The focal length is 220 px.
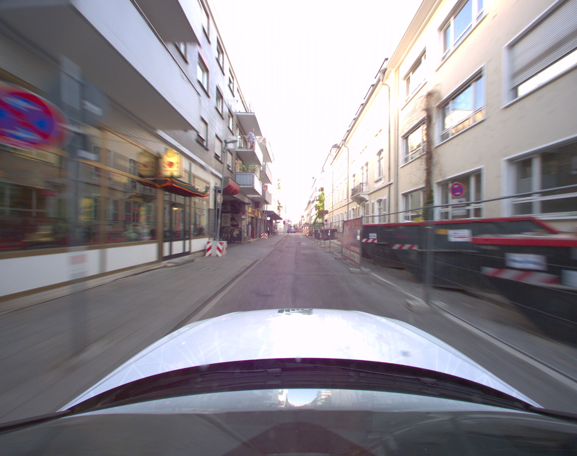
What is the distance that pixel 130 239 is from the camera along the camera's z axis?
6.15 meters

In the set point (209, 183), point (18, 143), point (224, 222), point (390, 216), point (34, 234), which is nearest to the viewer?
point (18, 143)

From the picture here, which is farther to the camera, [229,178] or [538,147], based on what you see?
[229,178]

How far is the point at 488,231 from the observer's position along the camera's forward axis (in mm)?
5365

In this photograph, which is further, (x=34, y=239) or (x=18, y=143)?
(x=34, y=239)

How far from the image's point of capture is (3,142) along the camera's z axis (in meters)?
2.15

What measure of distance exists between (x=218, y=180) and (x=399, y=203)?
39.8 feet

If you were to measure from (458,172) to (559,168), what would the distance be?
295 cm

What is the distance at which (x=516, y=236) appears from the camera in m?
4.44

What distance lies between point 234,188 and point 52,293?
11.4 metres

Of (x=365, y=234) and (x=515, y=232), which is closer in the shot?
(x=515, y=232)

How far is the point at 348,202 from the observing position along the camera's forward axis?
28743 millimetres

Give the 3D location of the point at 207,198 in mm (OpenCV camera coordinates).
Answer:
(-4413, -1434, 11145)

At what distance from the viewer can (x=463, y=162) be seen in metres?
9.31

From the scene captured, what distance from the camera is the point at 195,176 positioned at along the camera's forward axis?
32.7ft

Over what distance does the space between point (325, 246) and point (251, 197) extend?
9.16 meters

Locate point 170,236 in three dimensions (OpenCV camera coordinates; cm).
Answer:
(-441, 35, 779)

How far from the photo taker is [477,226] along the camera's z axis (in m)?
5.49

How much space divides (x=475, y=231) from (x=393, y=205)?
34.5 feet

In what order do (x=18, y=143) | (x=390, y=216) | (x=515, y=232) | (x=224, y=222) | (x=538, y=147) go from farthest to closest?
(x=224, y=222) → (x=390, y=216) → (x=538, y=147) → (x=515, y=232) → (x=18, y=143)

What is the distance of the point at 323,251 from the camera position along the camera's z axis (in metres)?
14.0

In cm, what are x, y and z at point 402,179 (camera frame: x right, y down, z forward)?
(744, -315, 1460)

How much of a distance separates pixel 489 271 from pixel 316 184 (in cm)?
7379
